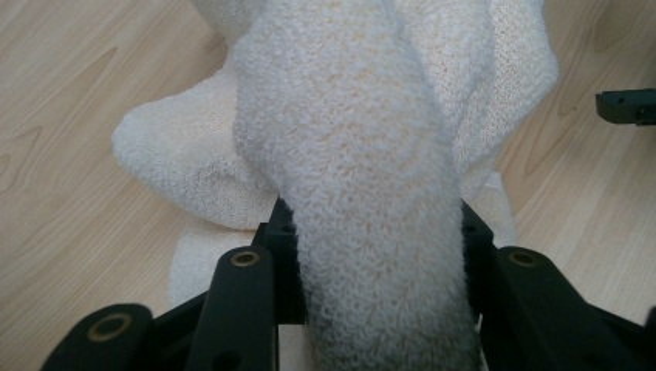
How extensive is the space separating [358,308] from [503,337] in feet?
0.094

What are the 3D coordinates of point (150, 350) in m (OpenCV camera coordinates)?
(-0.030, 0.028, 0.057)

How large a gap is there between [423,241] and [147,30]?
0.821 ft

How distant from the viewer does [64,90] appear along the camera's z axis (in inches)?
8.71

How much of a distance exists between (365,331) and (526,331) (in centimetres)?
2.7

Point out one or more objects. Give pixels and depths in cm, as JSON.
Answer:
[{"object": "white towel", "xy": [364, 192], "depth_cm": 6.3}, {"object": "wooden table", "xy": [70, 116], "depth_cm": 21.8}]

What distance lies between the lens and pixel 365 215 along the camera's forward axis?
0.207 ft

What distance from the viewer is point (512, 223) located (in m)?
0.201

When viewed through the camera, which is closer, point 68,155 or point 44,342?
point 44,342

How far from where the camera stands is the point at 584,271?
7.98 inches

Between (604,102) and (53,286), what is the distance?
13.06 inches

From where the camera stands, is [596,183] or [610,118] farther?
[596,183]

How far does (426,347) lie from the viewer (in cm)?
6.2

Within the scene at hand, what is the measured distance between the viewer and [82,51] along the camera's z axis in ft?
0.745

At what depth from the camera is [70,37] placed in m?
0.229

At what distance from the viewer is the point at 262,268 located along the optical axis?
2.70 inches

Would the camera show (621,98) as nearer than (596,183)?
Yes

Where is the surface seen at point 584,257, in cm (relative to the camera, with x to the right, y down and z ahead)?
(15.7, 4.4, 20.4)
